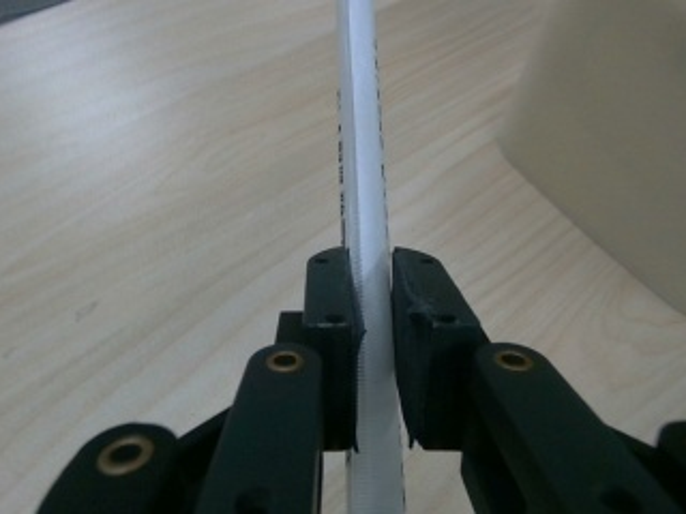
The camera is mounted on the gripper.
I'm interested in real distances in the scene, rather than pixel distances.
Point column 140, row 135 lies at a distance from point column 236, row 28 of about 3.8 inches.
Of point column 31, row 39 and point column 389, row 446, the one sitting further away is point column 31, row 39.
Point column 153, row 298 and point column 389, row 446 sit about 5.7 inches from each other.
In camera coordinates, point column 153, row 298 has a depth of 7.7 inches.
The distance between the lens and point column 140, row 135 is 9.4 inches.
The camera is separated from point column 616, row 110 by 6.8 inches.
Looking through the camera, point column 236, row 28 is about 11.0 inches away.
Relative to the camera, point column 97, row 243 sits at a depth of 8.2 inches.
